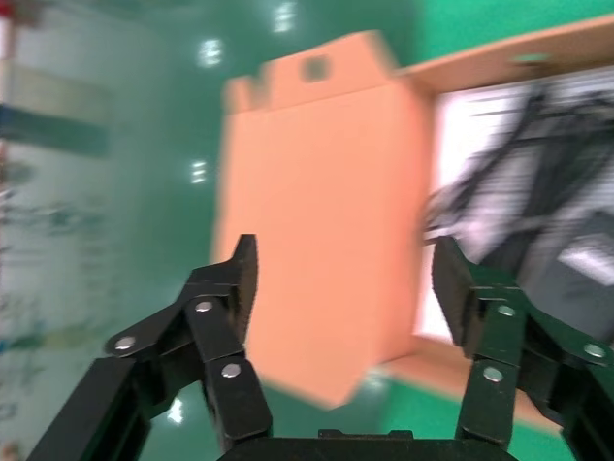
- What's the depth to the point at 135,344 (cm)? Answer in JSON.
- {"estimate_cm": 10.3}
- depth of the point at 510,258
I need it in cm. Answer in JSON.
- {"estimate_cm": 30.5}
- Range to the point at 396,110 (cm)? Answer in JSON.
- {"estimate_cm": 37.0}
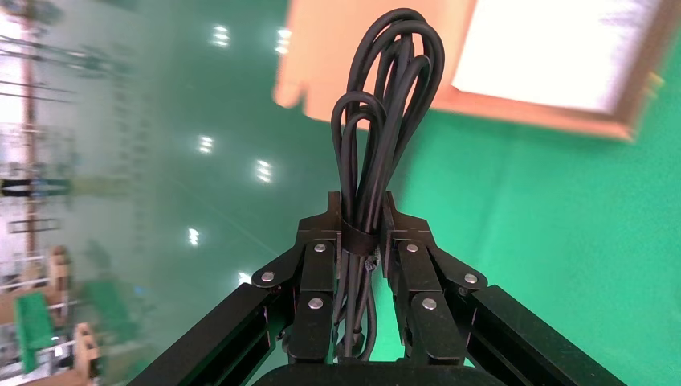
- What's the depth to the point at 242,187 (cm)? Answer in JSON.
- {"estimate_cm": 67.9}
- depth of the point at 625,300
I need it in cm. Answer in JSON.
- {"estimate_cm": 30.1}
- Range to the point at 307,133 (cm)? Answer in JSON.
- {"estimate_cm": 54.7}
